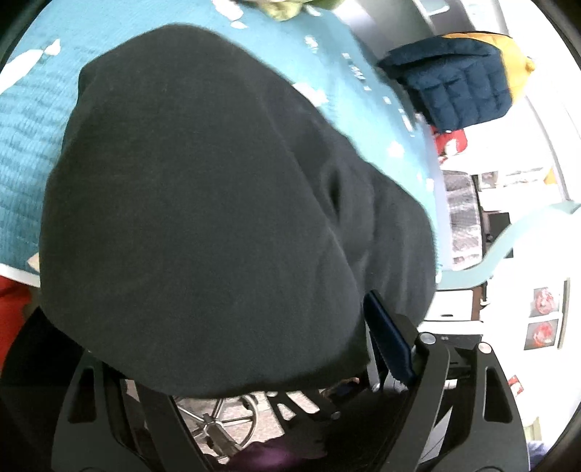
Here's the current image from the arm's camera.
Can you tell me which is farther away, the point at (387, 87) or the point at (293, 57)?
=> The point at (387, 87) is the farther one.
Camera distance of the point at (471, 198) (centimetres)? Round it.
=> Close to 95 cm.
Is the point at (442, 86) further away from the camera than the point at (322, 97)?
=> Yes
Distance between the point at (293, 57) and the point at (442, 86) please
In centimetres, please. Round it.
=> 85 cm or so.
What depth does the camera see the point at (464, 140) at (centimetres)? Round it.
=> I'd estimate 134 cm.
depth from camera for the point at (449, 213)
In centimetres, please. Round it.
=> Depth: 103 cm.
